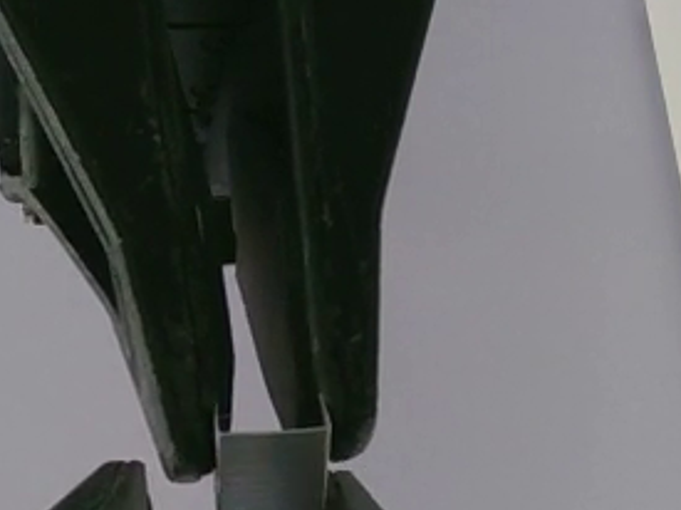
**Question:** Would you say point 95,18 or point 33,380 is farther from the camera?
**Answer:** Point 33,380 is the farther one.

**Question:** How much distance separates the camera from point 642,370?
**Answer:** Close to 71.3 cm.

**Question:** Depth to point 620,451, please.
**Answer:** Around 68.9 cm.

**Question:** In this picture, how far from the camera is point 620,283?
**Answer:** It's about 73.7 cm away.

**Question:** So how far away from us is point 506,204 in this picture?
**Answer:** About 75.1 cm from the camera.

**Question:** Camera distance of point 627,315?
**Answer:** About 72.7 cm.

